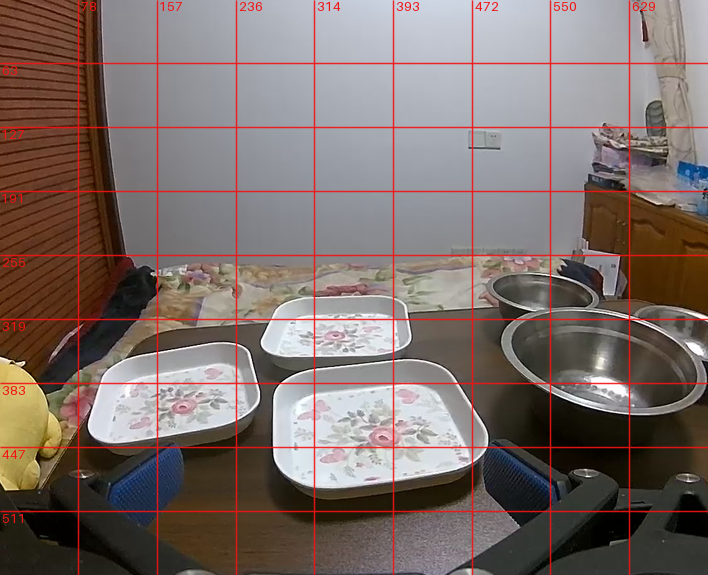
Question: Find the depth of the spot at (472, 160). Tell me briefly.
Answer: 221 centimeters from the camera.

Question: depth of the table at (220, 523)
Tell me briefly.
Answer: Somewhere near 26 centimeters.

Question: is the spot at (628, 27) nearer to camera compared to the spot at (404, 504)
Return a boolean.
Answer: False

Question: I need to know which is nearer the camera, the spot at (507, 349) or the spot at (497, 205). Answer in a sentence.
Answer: The spot at (507, 349) is the nearer one.

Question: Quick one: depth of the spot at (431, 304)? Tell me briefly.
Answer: Somewhere near 130 centimeters.

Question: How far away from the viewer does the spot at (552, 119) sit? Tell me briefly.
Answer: About 215 centimeters.

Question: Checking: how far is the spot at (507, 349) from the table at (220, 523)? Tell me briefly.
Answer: 24 centimeters or so.

